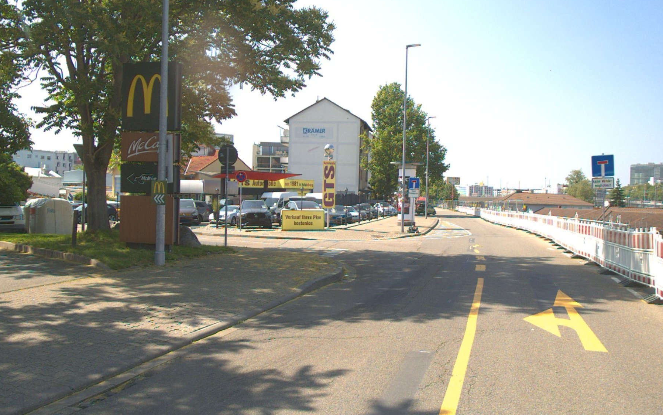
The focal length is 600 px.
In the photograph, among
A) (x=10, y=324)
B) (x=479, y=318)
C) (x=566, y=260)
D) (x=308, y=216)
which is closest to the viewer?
(x=10, y=324)

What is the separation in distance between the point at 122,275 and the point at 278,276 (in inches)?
118

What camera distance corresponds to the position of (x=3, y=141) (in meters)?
21.6

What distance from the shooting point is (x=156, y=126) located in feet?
46.7

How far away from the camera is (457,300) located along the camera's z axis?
399 inches

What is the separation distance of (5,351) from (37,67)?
9530 millimetres

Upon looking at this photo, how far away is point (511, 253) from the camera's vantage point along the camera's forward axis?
19.5 metres

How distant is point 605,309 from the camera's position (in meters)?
9.22

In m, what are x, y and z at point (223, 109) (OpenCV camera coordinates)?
(-2.99, -2.57, 16.45)

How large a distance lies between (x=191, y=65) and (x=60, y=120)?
343 cm

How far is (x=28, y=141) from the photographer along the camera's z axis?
75.8 feet

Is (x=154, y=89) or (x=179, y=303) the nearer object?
(x=179, y=303)

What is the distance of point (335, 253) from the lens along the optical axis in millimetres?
19221

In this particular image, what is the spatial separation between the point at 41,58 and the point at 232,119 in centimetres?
508

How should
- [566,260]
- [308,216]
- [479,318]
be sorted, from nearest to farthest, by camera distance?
[479,318], [566,260], [308,216]

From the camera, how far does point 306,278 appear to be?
12.2 m

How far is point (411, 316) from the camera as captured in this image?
343 inches

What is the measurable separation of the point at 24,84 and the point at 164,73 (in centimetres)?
435

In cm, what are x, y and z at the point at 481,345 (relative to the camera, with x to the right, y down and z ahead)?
(177, 155, 702)

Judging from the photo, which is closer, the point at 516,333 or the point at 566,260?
the point at 516,333

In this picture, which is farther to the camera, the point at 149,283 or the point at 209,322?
the point at 149,283

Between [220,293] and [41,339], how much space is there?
3.59 meters

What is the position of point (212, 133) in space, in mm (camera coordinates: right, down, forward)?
(-4194, -2485, 20974)
